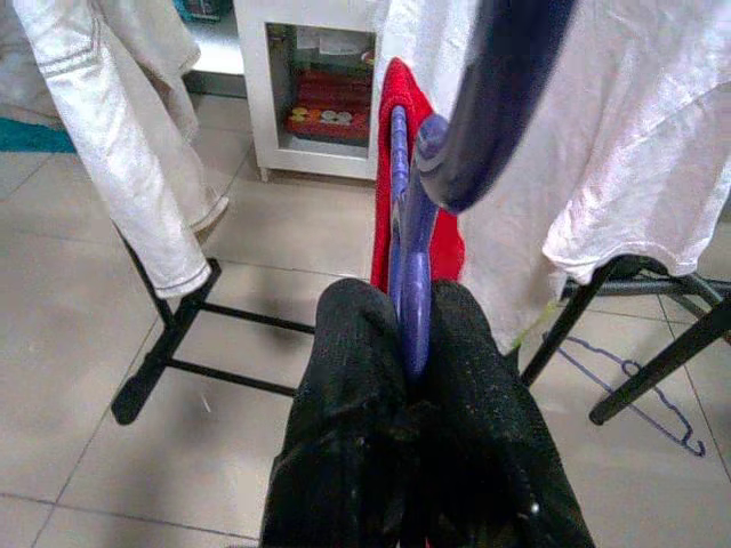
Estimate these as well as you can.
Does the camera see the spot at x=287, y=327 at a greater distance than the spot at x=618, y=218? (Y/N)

Y

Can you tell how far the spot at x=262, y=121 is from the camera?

Roughly 118.7 centimetres

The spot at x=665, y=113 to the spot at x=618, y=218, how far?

Roughly 10.0 centimetres

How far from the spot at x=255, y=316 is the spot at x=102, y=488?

Roughly 39.4 centimetres

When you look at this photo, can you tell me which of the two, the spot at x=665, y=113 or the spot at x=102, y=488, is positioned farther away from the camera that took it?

The spot at x=102, y=488

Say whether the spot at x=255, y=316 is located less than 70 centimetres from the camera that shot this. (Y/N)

N

